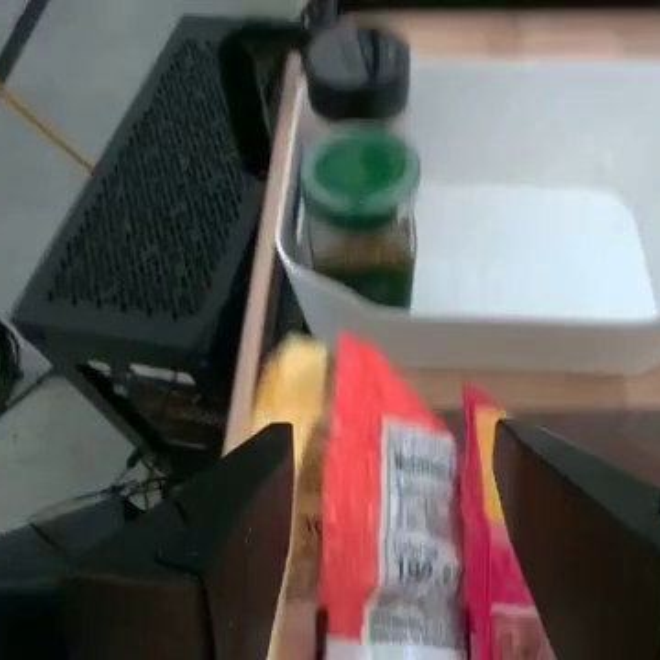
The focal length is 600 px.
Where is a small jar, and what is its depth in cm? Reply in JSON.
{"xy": [360, 165], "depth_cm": 21.5}
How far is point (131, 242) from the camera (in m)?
0.70
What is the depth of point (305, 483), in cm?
13.7
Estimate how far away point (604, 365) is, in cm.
27.6
